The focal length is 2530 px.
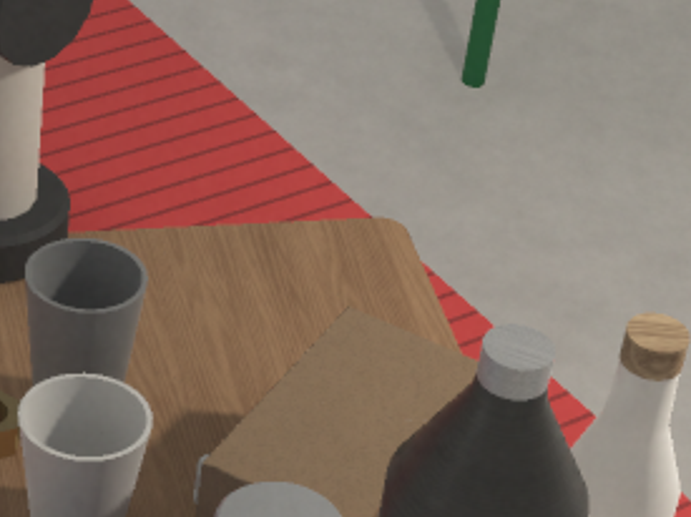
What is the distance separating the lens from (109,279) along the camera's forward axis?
55.92 inches

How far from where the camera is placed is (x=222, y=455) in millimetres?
1301

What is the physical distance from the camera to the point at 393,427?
4.385 feet

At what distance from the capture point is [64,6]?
1446 mm

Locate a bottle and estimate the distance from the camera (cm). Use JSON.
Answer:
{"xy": [621, 513], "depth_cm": 122.0}

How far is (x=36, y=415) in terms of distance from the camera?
134.4 cm

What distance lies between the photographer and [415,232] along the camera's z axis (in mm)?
2721

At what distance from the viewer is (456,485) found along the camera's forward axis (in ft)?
3.44
